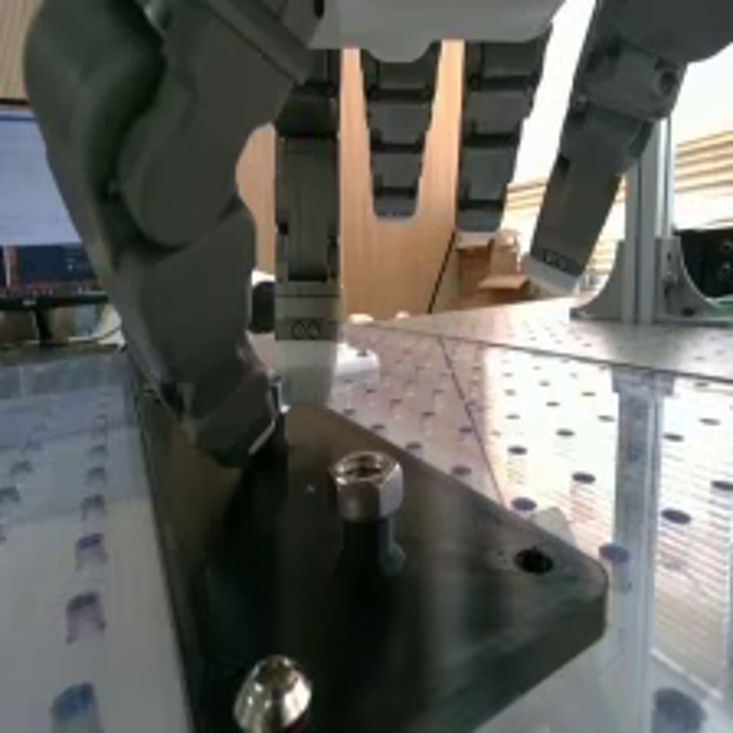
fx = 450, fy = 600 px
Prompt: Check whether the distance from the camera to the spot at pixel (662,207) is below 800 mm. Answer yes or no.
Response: yes

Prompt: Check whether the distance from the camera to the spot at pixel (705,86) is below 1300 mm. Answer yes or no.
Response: no

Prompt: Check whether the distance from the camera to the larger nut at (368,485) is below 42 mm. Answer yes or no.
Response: no

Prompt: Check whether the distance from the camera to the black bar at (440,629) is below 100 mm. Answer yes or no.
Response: yes

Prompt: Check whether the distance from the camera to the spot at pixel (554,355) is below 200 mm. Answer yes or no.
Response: no

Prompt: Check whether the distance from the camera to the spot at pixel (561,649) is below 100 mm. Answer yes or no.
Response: yes

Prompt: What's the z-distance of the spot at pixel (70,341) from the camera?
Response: around 1007 mm

